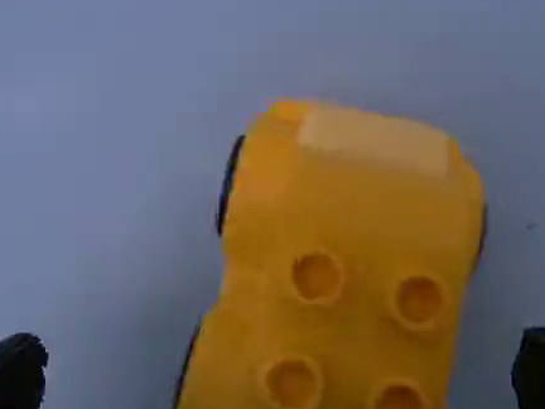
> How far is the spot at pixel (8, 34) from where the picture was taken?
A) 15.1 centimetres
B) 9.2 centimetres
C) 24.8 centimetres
A
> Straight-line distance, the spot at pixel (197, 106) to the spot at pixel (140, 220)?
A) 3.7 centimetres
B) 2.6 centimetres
A
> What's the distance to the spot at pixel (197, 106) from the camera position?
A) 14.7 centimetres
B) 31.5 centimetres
A
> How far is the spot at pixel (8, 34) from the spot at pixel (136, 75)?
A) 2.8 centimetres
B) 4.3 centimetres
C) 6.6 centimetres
B
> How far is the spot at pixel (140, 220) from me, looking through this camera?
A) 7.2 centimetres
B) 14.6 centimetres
B
